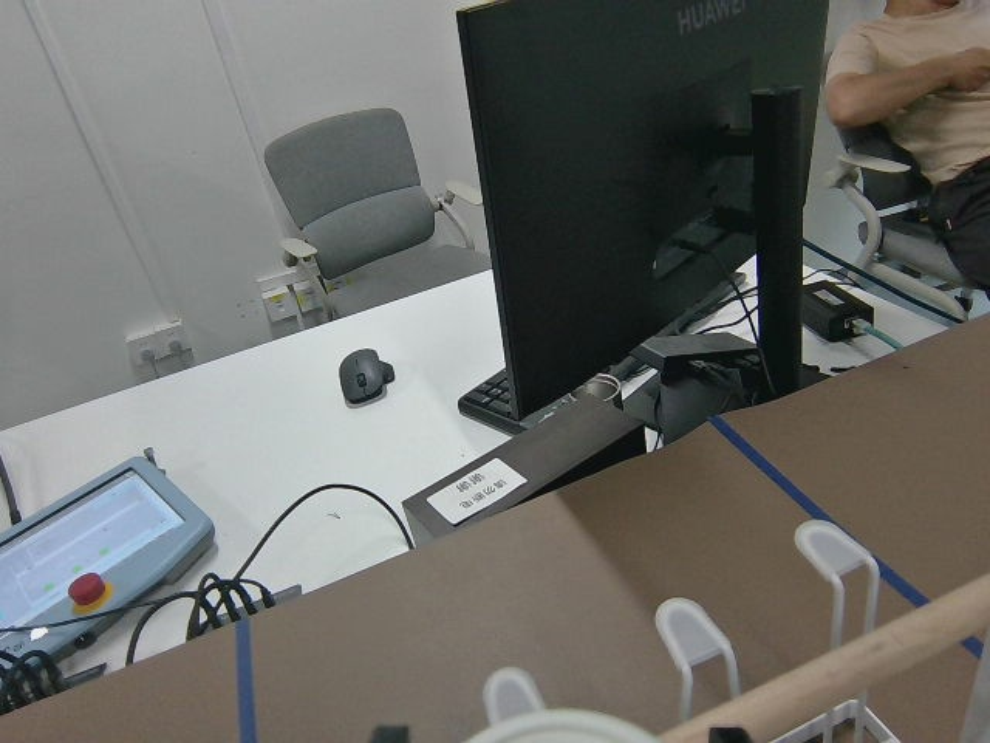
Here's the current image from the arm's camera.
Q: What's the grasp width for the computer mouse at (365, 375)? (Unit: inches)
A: 2.6 in.
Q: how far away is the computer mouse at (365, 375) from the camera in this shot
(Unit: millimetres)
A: 941 mm.
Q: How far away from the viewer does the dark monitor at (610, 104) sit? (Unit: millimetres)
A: 540 mm.
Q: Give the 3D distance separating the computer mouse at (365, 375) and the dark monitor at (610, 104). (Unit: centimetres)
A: 52.0 cm.
